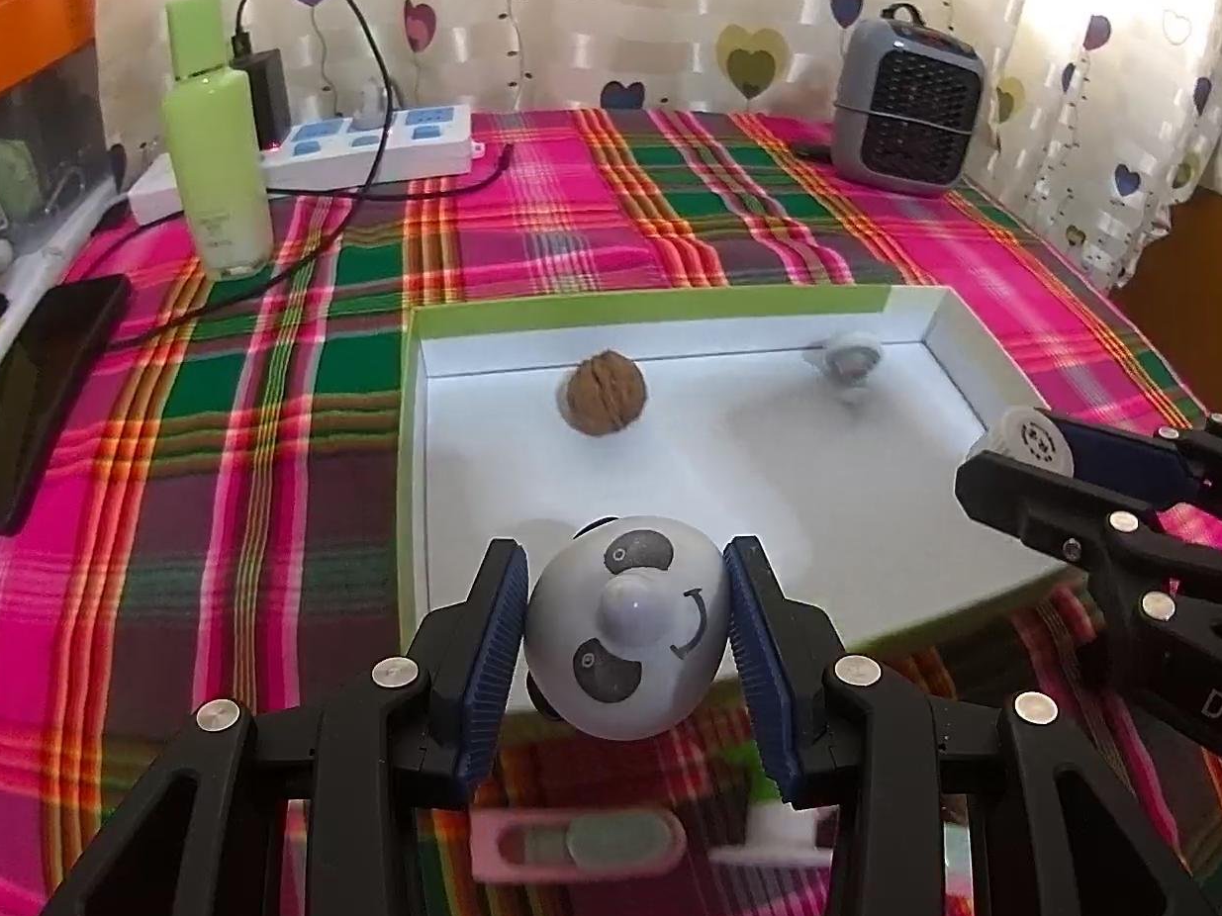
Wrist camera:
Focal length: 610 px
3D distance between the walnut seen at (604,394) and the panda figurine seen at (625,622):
117 mm
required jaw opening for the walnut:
29 mm
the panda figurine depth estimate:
98 mm
